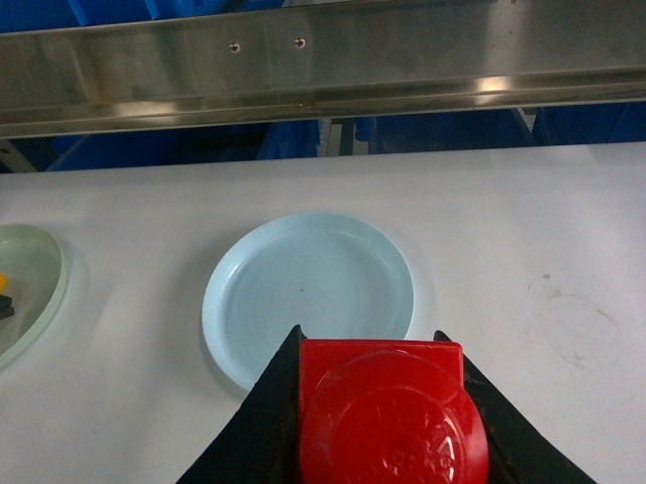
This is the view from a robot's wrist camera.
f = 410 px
> Figure out whether the pale blue plate seen at column 308, row 292 or the red block seen at column 389, row 417 is nearer the camera.
red block
> does pixel column 570, row 416 exceed 6 inches in distance from the camera
yes
> How far back from the lens is pixel column 23, row 93 in inches? Leave out the unit.
15.1
> So how far away from us is pixel column 473, row 213 in this picture in inches? Leave out the unit.
15.9
> Which is nearer in depth, pixel column 352, row 230 or pixel column 289, row 376?
pixel column 289, row 376
> Pixel column 209, row 194 is less than 9 inches from camera, true?
no
> In this photo, does pixel column 129, row 273 lie less than 8 inches from the point the shot was taken from?
no
